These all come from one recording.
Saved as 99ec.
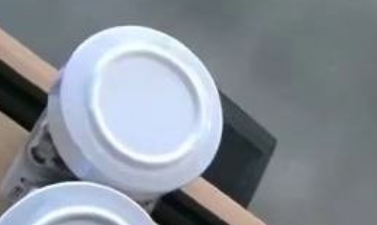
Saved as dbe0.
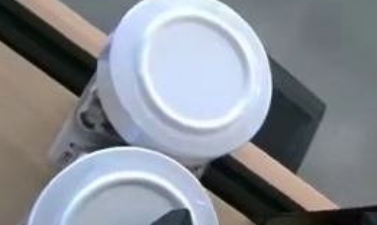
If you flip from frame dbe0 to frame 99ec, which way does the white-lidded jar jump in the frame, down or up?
down
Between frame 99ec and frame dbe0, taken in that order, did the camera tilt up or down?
down
